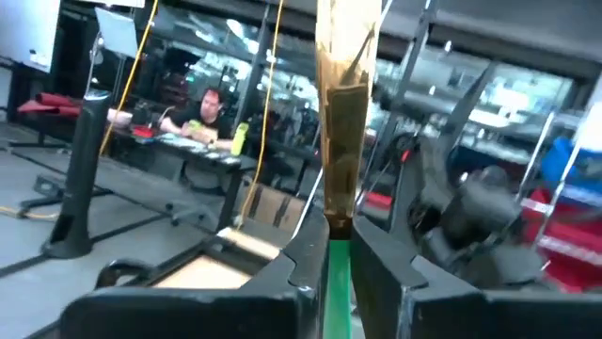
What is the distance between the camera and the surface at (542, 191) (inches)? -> Roughly 76.8 in from the viewpoint.
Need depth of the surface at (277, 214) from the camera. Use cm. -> Its depth is about 325.2 cm.
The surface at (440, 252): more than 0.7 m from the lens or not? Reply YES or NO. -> NO.
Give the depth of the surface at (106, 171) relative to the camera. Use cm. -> Depth: 339.3 cm.
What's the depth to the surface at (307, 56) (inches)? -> It's roughly 136.5 in from the lens.
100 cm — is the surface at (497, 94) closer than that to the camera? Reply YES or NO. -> NO.
